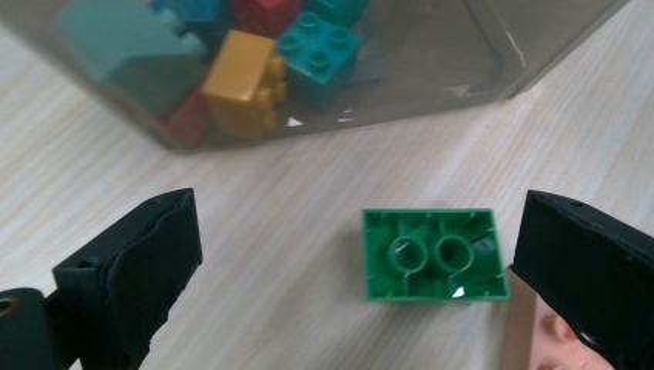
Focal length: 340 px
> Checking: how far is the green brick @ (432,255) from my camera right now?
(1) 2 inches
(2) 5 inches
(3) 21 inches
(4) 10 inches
(2)
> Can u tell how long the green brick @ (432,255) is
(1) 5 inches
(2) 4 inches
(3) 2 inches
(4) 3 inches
(3)
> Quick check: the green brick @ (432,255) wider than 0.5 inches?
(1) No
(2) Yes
(2)
